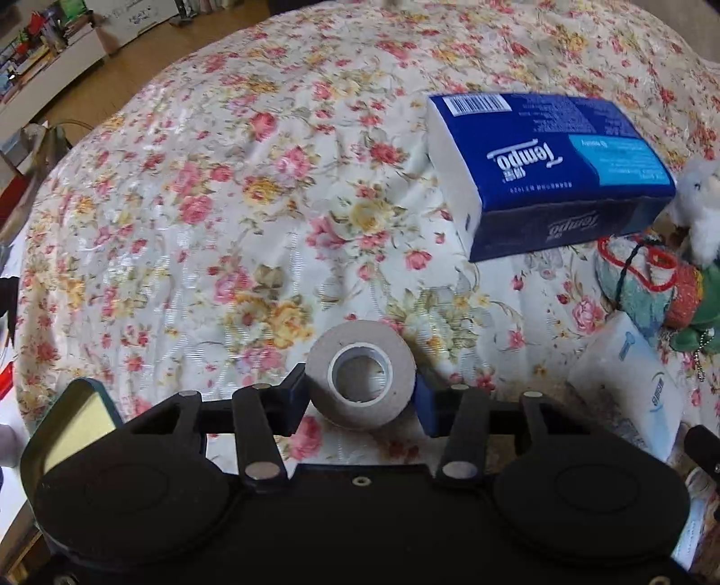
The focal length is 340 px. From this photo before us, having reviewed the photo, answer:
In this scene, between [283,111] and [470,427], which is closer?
[470,427]

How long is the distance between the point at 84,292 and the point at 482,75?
0.408 m

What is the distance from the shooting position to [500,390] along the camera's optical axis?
15.5cm

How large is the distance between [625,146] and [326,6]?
1.464ft

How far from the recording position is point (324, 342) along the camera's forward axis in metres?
0.136

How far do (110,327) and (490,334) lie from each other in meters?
0.254

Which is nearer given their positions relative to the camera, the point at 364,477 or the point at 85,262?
the point at 364,477

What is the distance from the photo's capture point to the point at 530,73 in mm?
265

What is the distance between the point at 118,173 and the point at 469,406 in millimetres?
350

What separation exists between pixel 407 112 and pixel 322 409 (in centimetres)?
22.4

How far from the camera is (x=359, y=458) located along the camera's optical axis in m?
0.150

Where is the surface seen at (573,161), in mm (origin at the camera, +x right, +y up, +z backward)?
(111, 69, -142)

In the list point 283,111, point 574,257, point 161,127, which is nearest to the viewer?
point 574,257

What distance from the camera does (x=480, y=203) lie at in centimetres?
14.3

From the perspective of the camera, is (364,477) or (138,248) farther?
(138,248)

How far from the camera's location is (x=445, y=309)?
176 millimetres

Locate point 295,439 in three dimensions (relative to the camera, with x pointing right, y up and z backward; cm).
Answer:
(-3.4, -7.4, -15.6)

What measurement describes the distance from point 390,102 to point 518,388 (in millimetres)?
228

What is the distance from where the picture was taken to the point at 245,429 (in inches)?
2.92

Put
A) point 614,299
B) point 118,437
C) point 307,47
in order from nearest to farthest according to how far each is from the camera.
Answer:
1. point 118,437
2. point 614,299
3. point 307,47

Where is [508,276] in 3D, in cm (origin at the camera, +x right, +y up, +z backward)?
(8.4, 0.9, -18.0)

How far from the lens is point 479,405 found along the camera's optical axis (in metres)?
0.088

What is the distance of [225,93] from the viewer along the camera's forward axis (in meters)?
0.250
